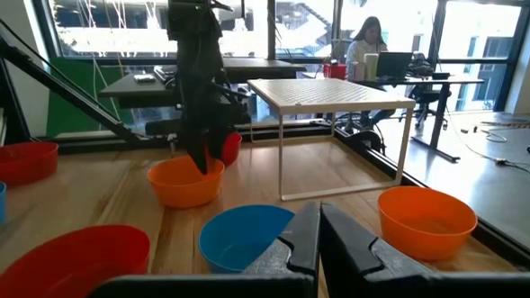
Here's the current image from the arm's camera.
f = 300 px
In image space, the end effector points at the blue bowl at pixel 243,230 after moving down.
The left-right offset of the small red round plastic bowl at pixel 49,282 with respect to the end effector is 258 millimeters left.
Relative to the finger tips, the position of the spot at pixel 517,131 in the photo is higher.
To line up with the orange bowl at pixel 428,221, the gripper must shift right.
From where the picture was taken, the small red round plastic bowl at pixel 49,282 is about 298 millimeters away.
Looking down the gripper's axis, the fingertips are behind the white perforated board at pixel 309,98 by 389 millimeters.
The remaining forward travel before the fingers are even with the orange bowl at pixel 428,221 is 267 millimeters.
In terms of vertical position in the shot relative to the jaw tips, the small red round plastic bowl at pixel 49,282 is further down.
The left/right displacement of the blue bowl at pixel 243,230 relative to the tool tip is 75 millimeters left.
